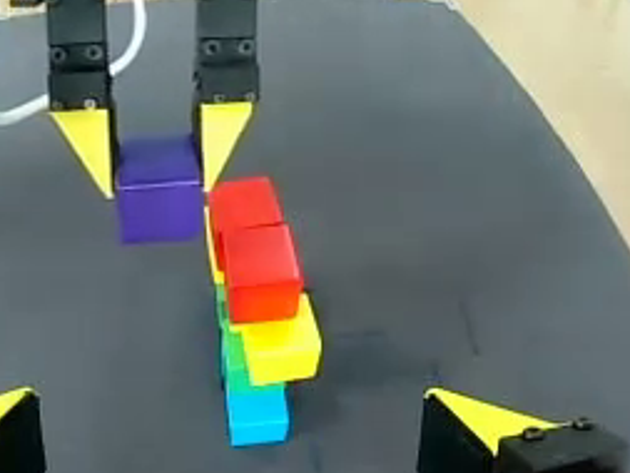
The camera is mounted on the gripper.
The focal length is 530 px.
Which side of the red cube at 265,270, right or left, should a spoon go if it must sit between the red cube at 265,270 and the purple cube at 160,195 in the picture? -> Left.
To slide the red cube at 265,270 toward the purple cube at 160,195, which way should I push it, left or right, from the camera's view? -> Left.
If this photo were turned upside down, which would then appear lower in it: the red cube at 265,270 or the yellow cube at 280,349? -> The red cube.
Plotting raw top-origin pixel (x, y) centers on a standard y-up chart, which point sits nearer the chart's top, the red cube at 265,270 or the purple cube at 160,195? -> The red cube.
